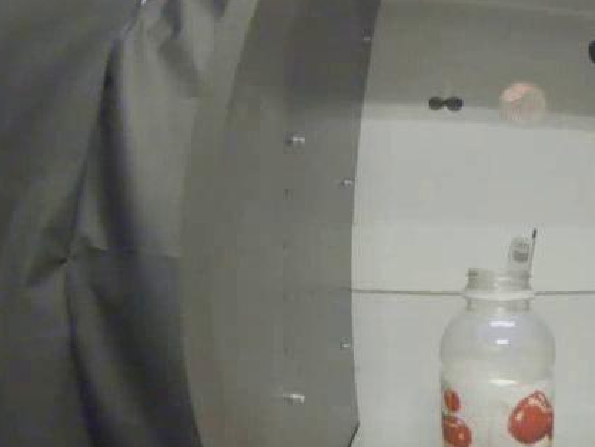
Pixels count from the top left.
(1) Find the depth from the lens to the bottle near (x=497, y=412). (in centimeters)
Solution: The depth is 21.7 cm.
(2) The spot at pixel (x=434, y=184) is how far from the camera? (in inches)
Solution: 19.3 in, roughly.
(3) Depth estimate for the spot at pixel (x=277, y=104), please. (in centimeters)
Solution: I'd estimate 26.7 cm.
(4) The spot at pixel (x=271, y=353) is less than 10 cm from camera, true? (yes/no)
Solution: No
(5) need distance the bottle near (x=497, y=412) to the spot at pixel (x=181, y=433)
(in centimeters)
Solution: About 89.2 cm apart.
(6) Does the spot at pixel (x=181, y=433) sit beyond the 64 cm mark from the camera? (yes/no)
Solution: Yes
